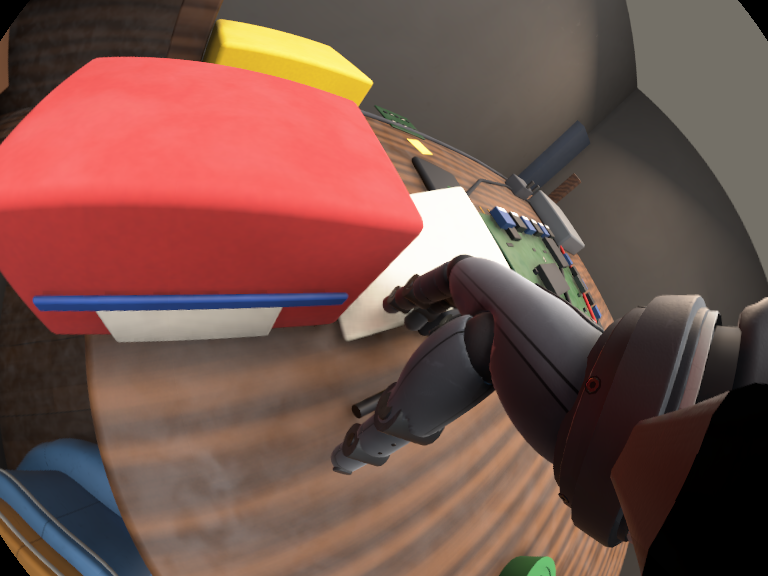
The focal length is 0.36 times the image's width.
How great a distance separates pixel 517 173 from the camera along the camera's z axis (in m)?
1.93

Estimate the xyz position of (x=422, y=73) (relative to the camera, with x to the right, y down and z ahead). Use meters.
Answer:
(0.161, -0.896, 0.898)

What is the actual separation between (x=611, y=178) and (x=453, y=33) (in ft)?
6.10

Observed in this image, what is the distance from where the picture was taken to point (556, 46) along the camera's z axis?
834 mm

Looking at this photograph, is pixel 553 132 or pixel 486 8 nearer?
pixel 486 8

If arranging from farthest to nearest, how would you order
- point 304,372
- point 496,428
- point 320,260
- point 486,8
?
point 486,8
point 496,428
point 304,372
point 320,260

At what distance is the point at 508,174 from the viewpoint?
74.69 inches

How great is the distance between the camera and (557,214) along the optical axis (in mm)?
1000

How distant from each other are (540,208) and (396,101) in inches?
31.15

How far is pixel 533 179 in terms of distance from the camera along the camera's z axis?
1.95m

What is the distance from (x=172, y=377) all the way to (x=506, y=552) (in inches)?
14.30

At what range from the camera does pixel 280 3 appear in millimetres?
458

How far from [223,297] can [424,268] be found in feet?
0.58

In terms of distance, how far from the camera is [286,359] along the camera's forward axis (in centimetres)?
19.4

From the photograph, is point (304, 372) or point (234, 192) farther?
point (304, 372)

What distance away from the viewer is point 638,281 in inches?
61.47

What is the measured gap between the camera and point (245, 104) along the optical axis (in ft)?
0.38

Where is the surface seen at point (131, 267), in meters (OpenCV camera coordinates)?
(-0.112, -0.009, 0.085)

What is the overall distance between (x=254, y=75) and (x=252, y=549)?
12.68 inches

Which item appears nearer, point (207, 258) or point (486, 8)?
point (207, 258)

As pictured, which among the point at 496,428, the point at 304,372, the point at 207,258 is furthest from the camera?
the point at 496,428

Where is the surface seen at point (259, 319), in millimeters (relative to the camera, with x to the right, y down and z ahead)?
(-81, 20, 165)

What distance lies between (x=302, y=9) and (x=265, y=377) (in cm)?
98.9
